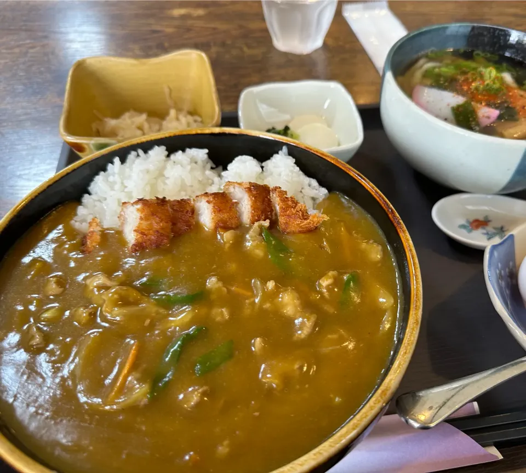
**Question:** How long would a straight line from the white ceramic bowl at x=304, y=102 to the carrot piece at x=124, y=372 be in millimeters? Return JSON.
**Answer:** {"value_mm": 240}

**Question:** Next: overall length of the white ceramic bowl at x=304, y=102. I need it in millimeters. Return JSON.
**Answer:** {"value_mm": 86}

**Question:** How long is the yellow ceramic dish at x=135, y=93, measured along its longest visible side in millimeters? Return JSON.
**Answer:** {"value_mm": 105}

